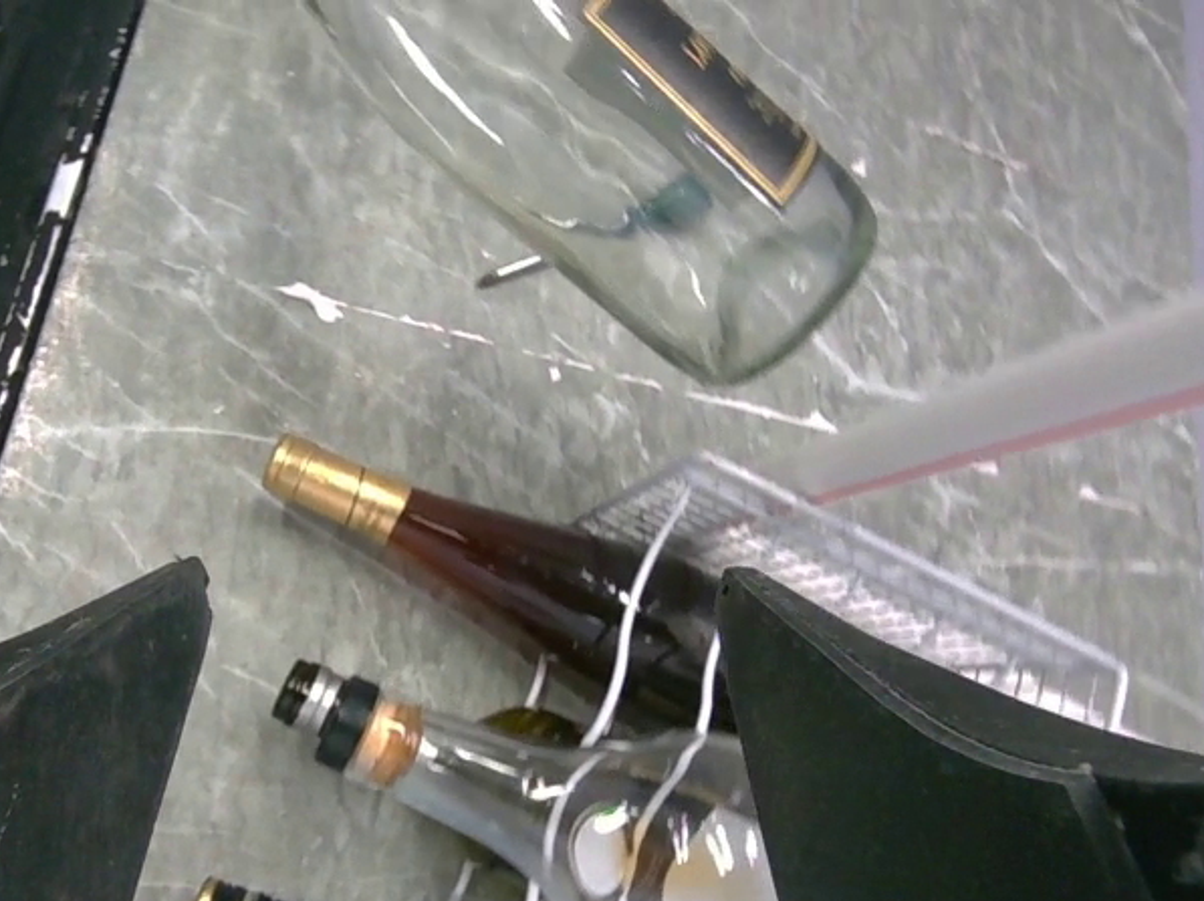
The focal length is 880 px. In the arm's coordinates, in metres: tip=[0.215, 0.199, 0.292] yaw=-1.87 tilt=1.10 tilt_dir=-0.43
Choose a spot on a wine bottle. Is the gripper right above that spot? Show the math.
Wine bottle: at (535, 575)
Spot straight below the gripper: (335, 642)
Gap right in the image ~ 0.082 m
Gap up in the image ~ 0.029 m
Image right, in the arm's axes = (cos(yaw), sin(yaw)) = (cos(-1.87), sin(-1.87)) = (-0.295, -0.956)
Image up, in the arm's axes = (-sin(yaw), cos(yaw)) = (0.956, -0.295)
Move = gap right * image right + gap up * image up = 0.082 * (-0.295, -0.956) + 0.029 * (0.956, -0.295) = (0.004, -0.087) m
Target = tip + move = (0.215, 0.199) + (0.004, -0.087) = (0.219, 0.112) m
Length of the move = sqrt(0.004**2 + (-0.087)**2) = 0.087 m
Lined up (within 0.02 m)? 0.087 >= 0.02, so no
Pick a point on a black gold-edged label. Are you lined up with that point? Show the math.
Black gold-edged label: at (755, 136)
Spot straight below the gripper: (335, 642)
Gap right in the image ~ 0.096 m
Gap up in the image ~ 0.135 m
Image right, in the arm's axes = (cos(yaw), sin(yaw)) = (cos(-1.87), sin(-1.87)) = (-0.295, -0.956)
Image up, in the arm's axes = (-sin(yaw), cos(yaw)) = (0.956, -0.295)
Move = gap right * image right + gap up * image up = 0.096 * (-0.295, -0.956) + 0.135 * (0.956, -0.295) = (0.101, -0.132) m
Target = tip + move = (0.215, 0.199) + (0.101, -0.132) = (0.316, 0.067) m
Length of the move = sqrt(0.101**2 + (-0.132)**2) = 0.166 m
Lined up (within 0.02 m)? 0.166 >= 0.02, so no
